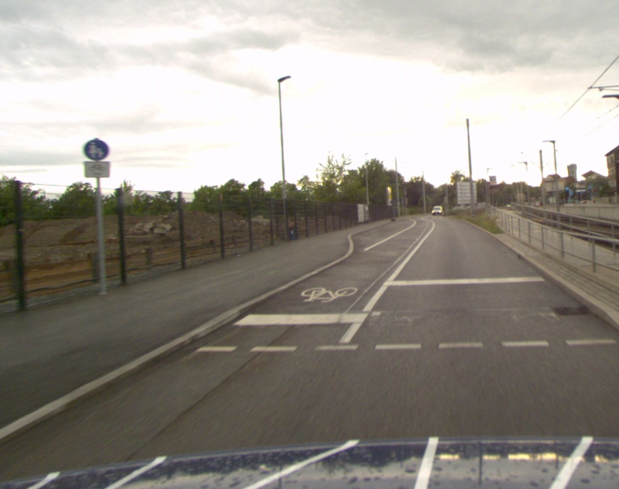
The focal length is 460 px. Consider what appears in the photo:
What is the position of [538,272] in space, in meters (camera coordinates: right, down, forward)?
(5.00, 0.66, 9.09)

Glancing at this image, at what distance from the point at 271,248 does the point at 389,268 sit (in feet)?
27.6

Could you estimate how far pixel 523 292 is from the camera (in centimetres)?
770

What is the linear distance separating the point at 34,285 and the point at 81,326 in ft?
21.0

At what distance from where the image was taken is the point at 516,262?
11.4 metres

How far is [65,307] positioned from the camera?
9.74 metres

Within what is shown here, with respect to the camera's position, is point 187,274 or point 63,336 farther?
point 187,274

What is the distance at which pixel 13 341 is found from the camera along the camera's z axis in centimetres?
744

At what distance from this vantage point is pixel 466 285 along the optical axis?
8.98 m

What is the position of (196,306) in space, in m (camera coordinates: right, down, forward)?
(-1.81, 1.06, 9.02)

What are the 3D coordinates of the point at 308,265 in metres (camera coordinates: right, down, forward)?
(0.15, 0.58, 13.62)

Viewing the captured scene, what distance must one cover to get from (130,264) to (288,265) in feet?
19.4

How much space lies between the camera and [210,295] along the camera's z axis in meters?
9.83

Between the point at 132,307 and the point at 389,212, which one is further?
the point at 389,212

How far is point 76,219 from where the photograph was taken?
4701cm

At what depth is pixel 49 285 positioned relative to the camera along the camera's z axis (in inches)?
551

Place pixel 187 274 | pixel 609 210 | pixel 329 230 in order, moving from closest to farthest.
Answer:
pixel 187 274 → pixel 329 230 → pixel 609 210

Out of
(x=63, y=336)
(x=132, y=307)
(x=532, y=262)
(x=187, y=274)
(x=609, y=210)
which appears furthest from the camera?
(x=609, y=210)

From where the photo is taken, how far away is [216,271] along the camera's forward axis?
45.3 ft

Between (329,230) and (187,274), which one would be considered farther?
(329,230)

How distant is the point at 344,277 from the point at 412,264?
2.83 meters

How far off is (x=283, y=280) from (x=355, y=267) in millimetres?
2772

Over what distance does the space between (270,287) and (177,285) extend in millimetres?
2448
